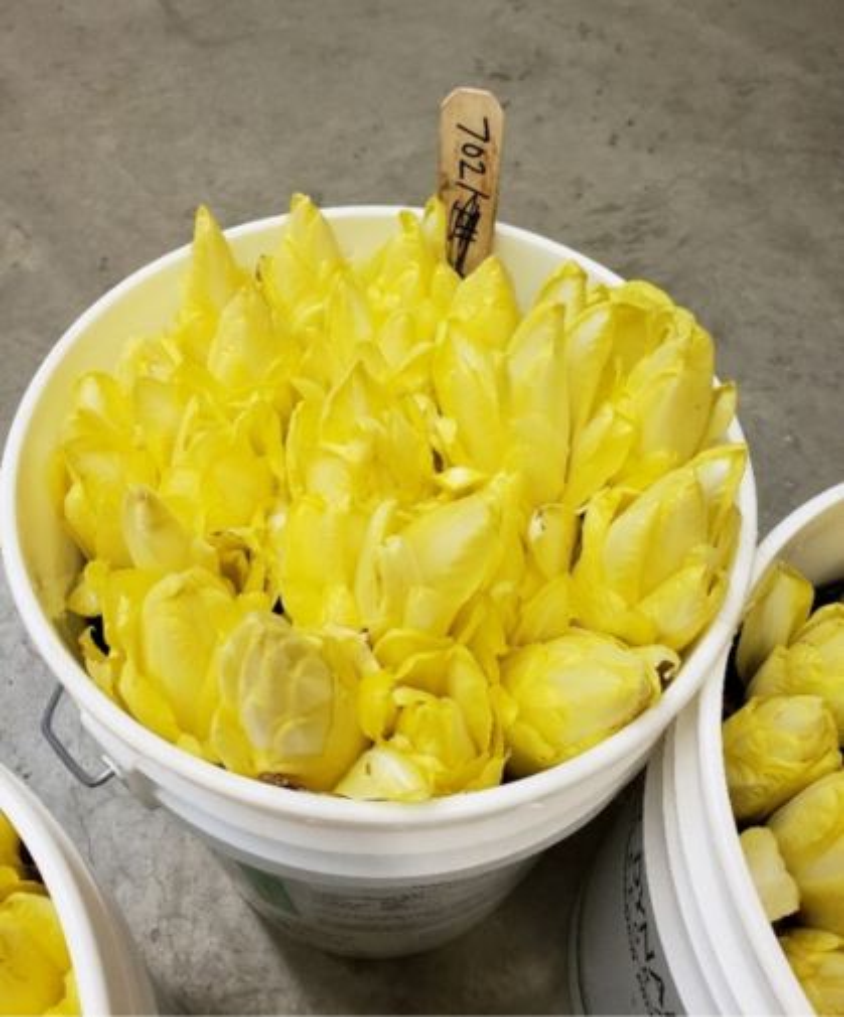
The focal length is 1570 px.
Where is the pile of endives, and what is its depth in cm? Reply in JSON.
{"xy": [399, 510], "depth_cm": 60.0}
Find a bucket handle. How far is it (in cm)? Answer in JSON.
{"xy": [63, 750], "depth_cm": 65.5}
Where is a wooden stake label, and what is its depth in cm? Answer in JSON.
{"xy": [470, 174], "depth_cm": 67.2}
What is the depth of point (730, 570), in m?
0.611
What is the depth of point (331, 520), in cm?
58.0
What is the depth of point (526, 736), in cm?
57.8
